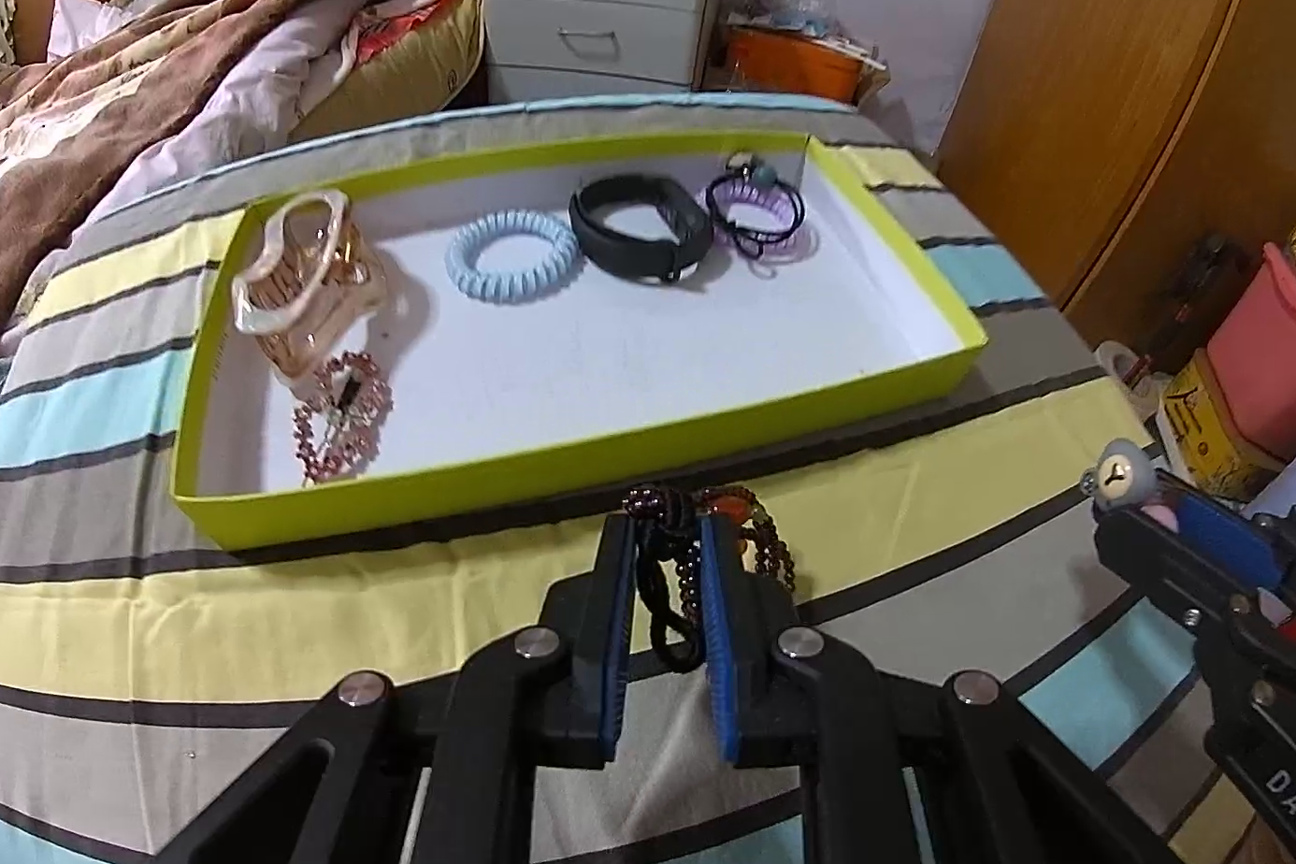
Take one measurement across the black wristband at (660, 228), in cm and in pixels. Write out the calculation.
Physical size ≈ 5.8 cm
Edge pixels: (571, 220), (712, 234)
Size in pixels = sqrt((712 - 571)^2 + (234 - 220)^2) = 142 px
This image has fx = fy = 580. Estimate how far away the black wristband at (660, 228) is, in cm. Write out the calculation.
Depth = focal length * physical size / size in pixels = 580 * 5.8 / 142 = 23.7 cm
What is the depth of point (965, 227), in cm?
30.2
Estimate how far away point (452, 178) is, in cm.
23.0
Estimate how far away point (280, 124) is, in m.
0.50
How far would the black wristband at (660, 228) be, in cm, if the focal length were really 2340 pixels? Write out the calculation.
Depth = focal length * physical size / size in pixels = 2340 * 5.8 / 142 = 95.6 cm
